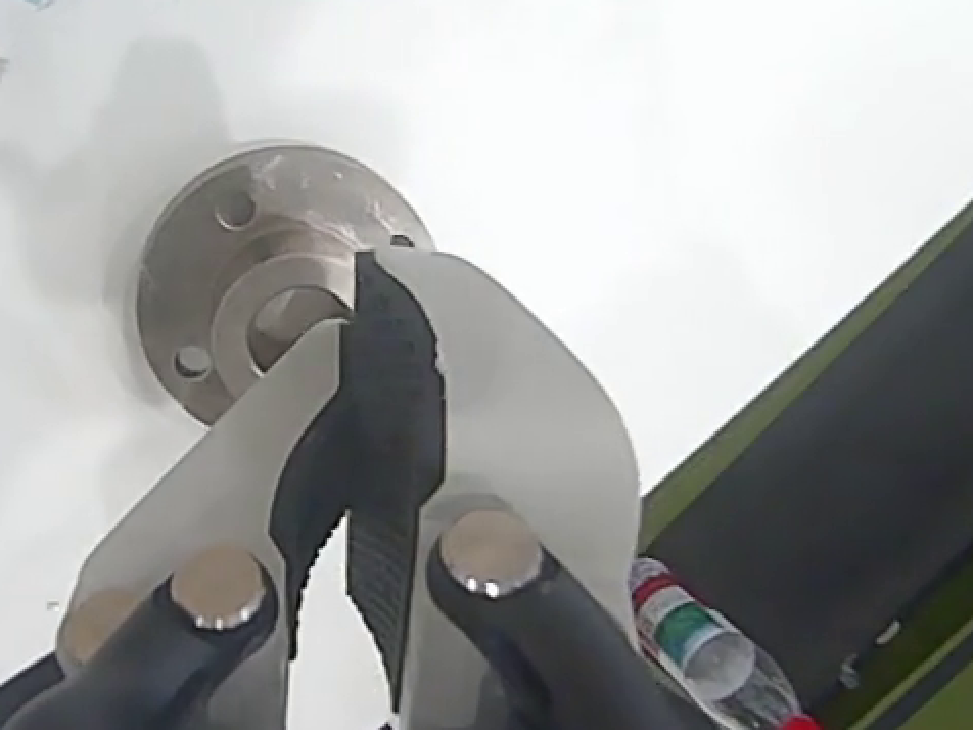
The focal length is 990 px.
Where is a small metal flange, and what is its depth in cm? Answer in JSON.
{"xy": [252, 256], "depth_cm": 17.7}
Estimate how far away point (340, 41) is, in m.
0.174
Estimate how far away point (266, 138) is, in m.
0.179
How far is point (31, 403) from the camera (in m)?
0.191
